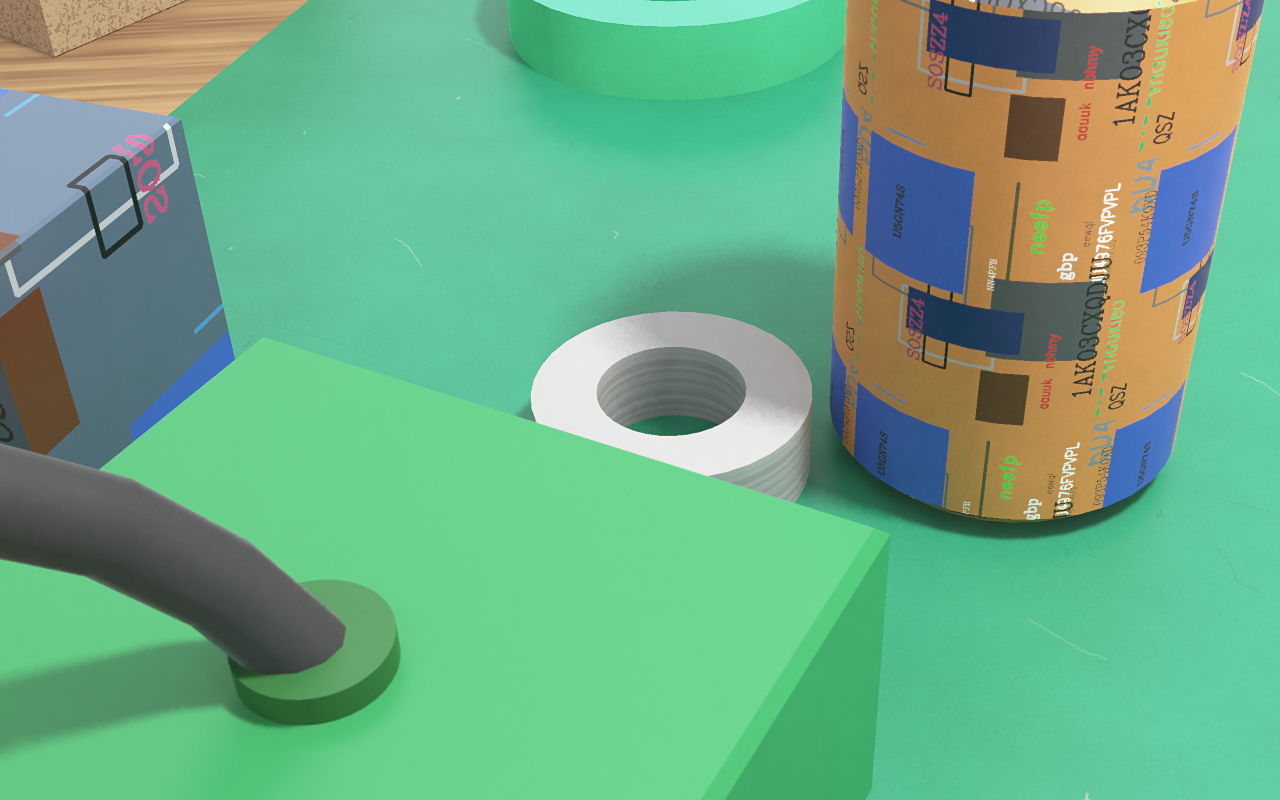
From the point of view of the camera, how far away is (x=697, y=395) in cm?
37.1

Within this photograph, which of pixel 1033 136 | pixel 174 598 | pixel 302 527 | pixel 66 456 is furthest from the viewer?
pixel 66 456

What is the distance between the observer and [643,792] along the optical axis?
20.9cm

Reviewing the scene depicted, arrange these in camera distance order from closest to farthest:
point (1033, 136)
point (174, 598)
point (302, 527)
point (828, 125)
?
1. point (174, 598)
2. point (302, 527)
3. point (1033, 136)
4. point (828, 125)

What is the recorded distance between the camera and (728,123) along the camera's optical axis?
0.488 meters

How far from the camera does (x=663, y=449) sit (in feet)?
1.099

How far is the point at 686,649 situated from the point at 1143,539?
144mm

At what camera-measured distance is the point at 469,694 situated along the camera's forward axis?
0.224 metres

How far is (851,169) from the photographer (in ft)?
1.043

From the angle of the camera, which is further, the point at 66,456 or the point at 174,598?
the point at 66,456

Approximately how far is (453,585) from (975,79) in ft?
0.407

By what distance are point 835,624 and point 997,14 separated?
0.107 metres

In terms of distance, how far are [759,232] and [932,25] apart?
0.160 meters

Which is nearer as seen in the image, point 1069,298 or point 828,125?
point 1069,298

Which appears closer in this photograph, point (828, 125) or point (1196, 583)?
point (1196, 583)

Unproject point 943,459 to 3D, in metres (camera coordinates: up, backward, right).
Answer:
(-0.012, -0.330, 0.061)

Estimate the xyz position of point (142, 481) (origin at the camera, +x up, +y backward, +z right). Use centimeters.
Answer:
(-1.3, -26.3, -7.9)

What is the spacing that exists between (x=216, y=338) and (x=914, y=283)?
0.512 ft

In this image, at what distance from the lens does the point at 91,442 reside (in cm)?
33.1

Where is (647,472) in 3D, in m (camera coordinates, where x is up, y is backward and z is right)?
(-0.011, -0.261, 0.001)

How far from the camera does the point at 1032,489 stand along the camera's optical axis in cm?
32.9

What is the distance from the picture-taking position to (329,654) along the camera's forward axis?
0.223m

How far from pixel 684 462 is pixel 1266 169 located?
0.720 feet
